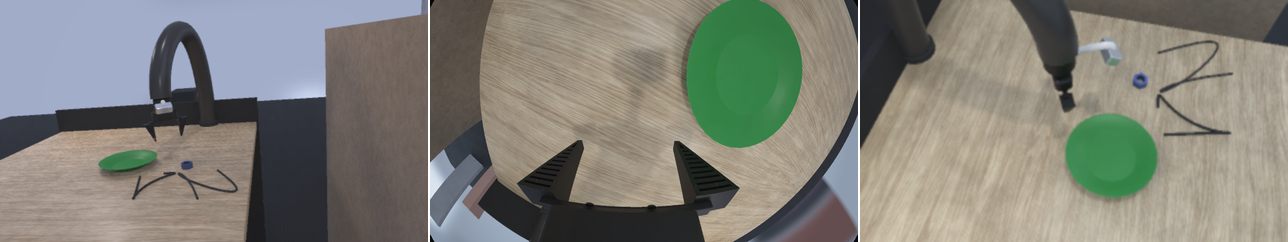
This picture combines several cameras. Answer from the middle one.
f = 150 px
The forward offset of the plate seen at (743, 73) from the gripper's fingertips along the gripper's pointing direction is 0.043 m.
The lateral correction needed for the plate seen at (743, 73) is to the right.
